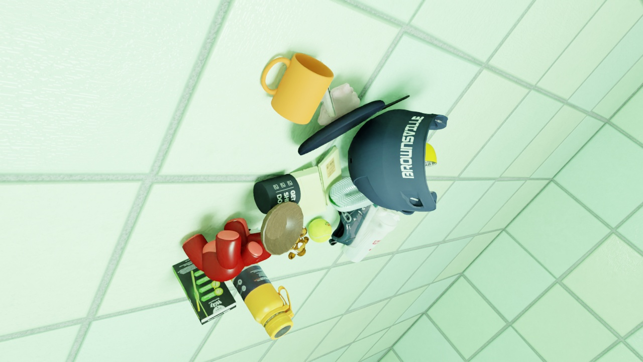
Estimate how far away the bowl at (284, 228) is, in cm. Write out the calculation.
Edges: (281, 203), (281, 254)
Physical size across the line of sight ≈ 10.7 cm
Apparent size = 254 − 203 = 51 px
Focal length ≈ 460 px
Depth = focal length × physical size / apparent size = 460 × 10.7 / 51 = 96.5 cm
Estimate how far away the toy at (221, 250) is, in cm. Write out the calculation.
Edges: (195, 266), (259, 232)
Physical size across the line of sight ≈ 15.9 cm
Apparent size = √((259 − 195)² + (266 − 232)²) = 72 px
Depth = focal length × physical size / apparent size = 460 × 15.9 / 72 = 101.6 cm
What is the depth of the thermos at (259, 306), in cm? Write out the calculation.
Edges: (246, 267), (287, 333)
Physical size across the line of sight ≈ 18.0 cm
Apparent size = √((287 − 246)² + (333 − 267)²) = 78 px
Depth = focal length × physical size / apparent size = 460 × 18.0 / 78 = 106.2 cm
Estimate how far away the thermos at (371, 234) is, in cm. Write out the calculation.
Edges: (388, 209), (353, 262)
Physical size across the line of sight ≈ 19.8 cm
Apparent size = √((388 − 353)² + (262 − 209)²) = 64 px
Depth = focal length × physical size / apparent size = 460 × 19.8 / 64 = 142.3 cm
